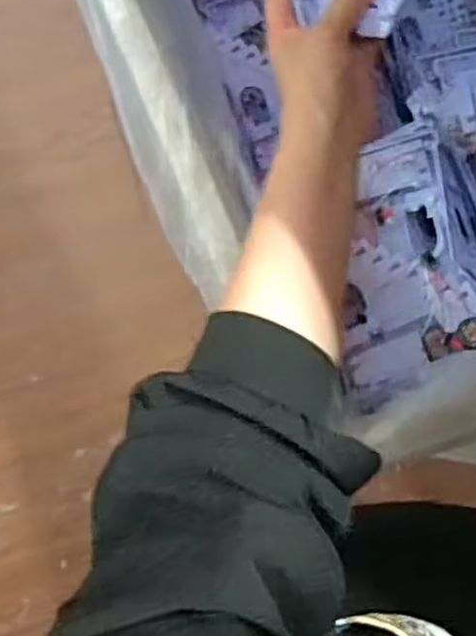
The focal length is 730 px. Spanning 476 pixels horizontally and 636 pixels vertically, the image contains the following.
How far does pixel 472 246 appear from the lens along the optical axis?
1.907ft

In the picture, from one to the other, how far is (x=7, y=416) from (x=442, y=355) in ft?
1.99

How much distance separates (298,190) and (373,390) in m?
0.20

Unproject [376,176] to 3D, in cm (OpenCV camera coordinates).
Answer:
(10.4, -10.6, 53.1)

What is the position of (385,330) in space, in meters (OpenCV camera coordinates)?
(0.115, 0.010, 0.565)

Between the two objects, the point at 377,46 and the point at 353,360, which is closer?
the point at 353,360

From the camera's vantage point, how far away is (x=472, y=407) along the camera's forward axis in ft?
1.64

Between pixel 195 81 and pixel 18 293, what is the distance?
0.53m

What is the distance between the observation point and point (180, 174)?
1.598 ft

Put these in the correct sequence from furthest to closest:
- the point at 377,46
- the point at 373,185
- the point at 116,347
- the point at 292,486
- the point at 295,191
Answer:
the point at 116,347 → the point at 377,46 → the point at 373,185 → the point at 295,191 → the point at 292,486

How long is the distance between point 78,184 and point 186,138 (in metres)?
0.46

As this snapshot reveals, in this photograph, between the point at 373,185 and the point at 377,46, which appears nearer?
the point at 373,185

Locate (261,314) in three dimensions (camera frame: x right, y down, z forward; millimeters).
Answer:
(13, -3, 388)

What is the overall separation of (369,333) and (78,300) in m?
0.47

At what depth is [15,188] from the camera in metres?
0.93

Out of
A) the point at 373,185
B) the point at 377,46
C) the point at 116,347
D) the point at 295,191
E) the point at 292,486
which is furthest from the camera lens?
the point at 116,347

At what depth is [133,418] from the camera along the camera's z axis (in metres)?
0.37

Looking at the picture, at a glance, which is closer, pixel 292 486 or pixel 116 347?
pixel 292 486

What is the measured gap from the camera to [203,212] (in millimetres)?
492

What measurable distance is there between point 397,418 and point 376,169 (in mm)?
181

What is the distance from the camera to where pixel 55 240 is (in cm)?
93.1

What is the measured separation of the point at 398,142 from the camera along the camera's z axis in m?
0.53

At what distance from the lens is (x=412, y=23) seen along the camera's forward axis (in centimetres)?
76.1
